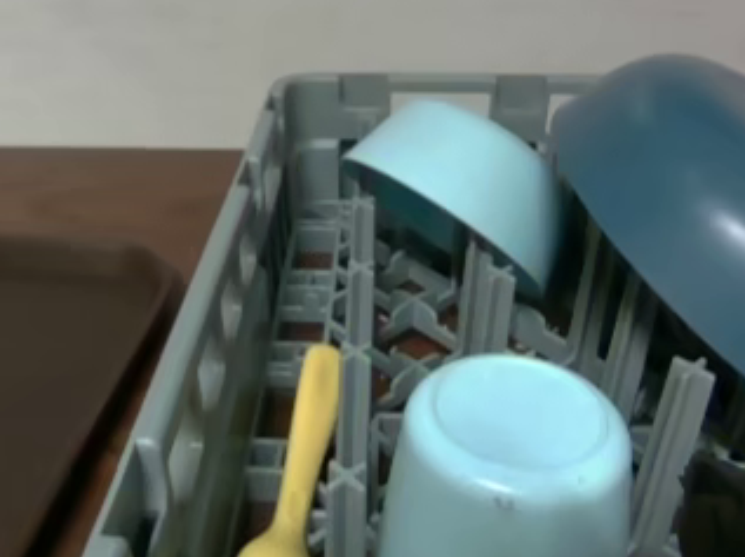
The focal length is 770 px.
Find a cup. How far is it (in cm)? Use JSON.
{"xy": [508, 492], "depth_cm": 17.6}
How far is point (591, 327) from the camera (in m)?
0.35
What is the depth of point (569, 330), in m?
0.36
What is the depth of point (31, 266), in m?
0.47
